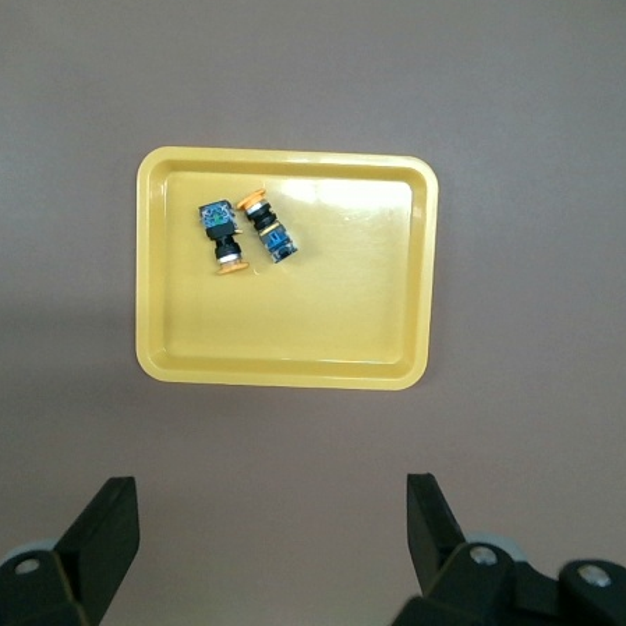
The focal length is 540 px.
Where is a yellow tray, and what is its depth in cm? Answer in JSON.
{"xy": [336, 315], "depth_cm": 63.8}
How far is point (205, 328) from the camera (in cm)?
64.0
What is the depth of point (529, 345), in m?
0.639
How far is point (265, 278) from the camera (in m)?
0.633
